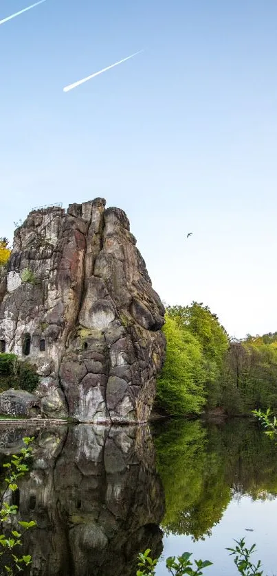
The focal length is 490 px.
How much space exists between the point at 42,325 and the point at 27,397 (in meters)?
8.35

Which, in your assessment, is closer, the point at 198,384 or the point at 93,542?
the point at 93,542

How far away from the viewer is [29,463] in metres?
21.3

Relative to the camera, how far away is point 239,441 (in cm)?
4062

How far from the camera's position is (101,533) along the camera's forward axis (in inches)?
492

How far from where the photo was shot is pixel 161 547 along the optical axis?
11984mm

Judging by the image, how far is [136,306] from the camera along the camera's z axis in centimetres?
5238

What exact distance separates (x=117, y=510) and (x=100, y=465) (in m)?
7.56

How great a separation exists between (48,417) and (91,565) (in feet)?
122

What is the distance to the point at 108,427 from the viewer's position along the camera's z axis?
43.6 meters

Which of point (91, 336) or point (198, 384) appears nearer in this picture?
point (91, 336)

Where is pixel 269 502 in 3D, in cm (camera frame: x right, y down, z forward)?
(486, 797, 1833)

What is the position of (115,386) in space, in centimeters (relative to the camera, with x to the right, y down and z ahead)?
(-220, 925, 4656)

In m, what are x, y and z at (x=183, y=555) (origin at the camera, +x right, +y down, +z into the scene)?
(0.40, 2.37, 4.37)

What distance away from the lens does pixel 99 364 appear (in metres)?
47.2

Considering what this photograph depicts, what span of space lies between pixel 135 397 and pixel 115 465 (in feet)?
80.6

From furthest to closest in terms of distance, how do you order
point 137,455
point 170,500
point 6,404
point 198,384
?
point 198,384, point 6,404, point 137,455, point 170,500

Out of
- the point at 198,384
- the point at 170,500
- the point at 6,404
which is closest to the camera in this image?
the point at 170,500

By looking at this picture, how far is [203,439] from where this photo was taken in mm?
40594

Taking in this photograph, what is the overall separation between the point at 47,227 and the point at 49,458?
3785 centimetres

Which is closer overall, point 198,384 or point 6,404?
point 6,404

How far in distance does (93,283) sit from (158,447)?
24.2 meters

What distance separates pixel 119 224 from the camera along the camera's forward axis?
189ft
